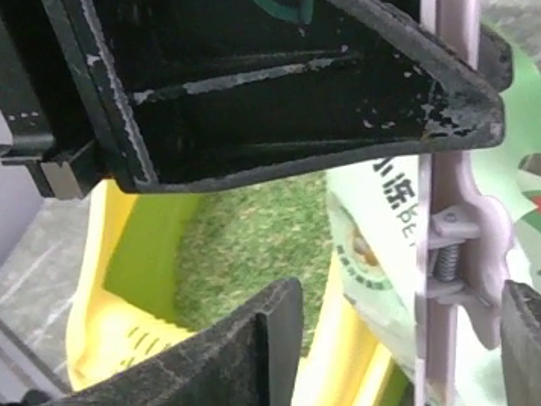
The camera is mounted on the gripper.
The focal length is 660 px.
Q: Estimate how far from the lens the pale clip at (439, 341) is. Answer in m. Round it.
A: approx. 0.18 m
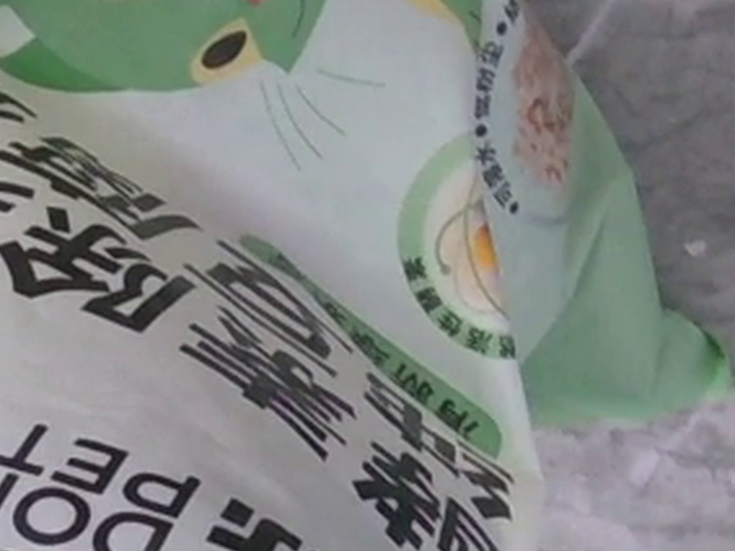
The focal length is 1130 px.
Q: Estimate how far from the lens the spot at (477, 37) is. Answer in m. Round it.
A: approx. 0.20 m
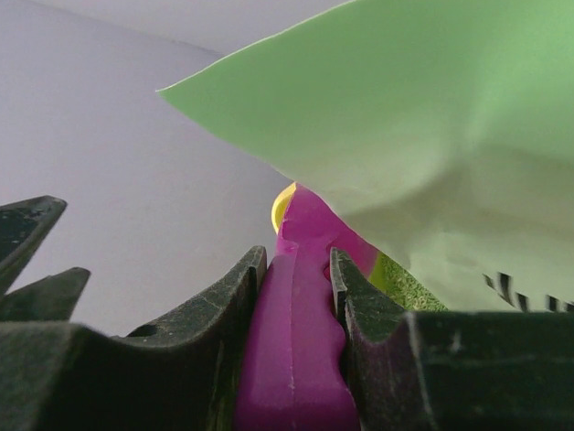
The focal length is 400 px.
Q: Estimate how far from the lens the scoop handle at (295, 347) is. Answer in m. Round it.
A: approx. 0.09 m
